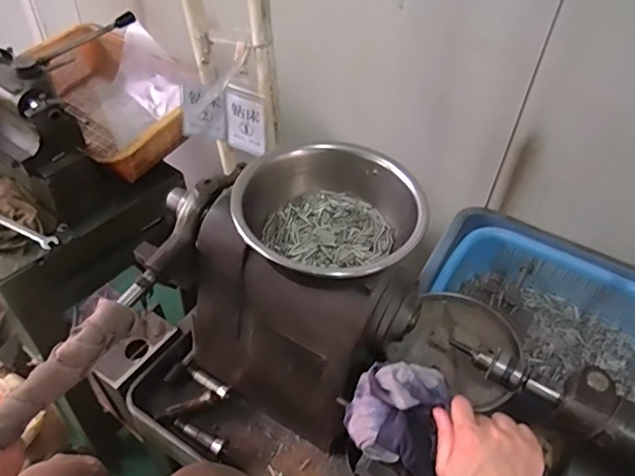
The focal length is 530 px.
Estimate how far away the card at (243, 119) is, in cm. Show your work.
Edge pixels: (244, 87), (247, 152)
True size ≈ 9.1 cm
Size in pixels = √((247 - 244)² + (152 - 87)²) = 65 px
Distance from the camera = focal length × true size / size in pixels = 530 × 9.1 / 65 = 74.2 cm
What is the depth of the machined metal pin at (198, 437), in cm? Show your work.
Edge pixels: (177, 418), (223, 451)
True size ≈ 7.2 cm
Size in pixels = √((223 - 177)² + (451 - 418)²) = 57 px
Distance from the camera = focal length × true size / size in pixels = 530 × 7.2 / 57 = 66.9 cm
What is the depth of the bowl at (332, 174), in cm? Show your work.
Edge pixels: (230, 211), (428, 211)
True size ≈ 19.3 cm
Size in pixels = 428 - 230 = 198 px
Distance from the camera = focal length × true size / size in pixels = 530 × 19.3 / 198 = 51.7 cm
